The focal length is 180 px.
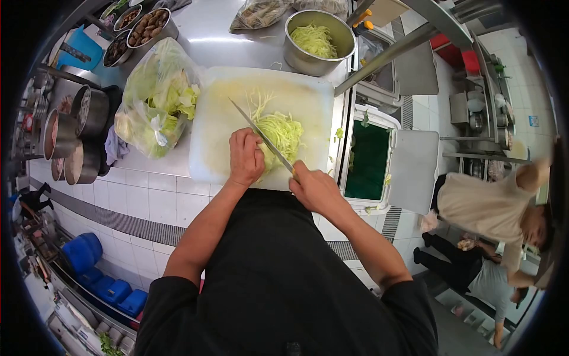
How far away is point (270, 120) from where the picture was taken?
0.452 m

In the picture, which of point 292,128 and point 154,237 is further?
point 154,237

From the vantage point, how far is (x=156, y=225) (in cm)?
133.2

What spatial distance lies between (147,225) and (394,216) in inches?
96.15

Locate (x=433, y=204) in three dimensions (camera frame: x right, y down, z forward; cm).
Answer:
(81.6, 11.2, 76.0)

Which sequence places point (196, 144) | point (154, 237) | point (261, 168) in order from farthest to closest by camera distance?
point (154, 237) > point (196, 144) > point (261, 168)

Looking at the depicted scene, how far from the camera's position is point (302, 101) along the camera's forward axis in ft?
1.573

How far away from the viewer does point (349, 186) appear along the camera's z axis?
99.4cm

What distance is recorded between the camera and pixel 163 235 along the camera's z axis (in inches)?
53.82

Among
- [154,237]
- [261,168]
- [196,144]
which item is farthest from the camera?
[154,237]

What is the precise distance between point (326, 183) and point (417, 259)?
90.08 inches

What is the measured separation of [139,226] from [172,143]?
1476 mm

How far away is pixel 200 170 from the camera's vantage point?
0.474m

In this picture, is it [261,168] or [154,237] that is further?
[154,237]

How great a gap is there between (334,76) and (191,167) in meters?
0.521

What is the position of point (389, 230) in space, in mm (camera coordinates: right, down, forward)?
(1103, 491, 1677)

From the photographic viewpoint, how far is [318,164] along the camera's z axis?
0.516m

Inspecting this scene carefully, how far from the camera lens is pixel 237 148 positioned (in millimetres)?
394

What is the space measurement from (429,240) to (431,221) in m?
0.340

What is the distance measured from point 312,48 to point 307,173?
1.292 ft

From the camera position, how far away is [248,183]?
1.387ft

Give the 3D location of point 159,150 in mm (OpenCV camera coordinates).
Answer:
(-334, -88, 393)
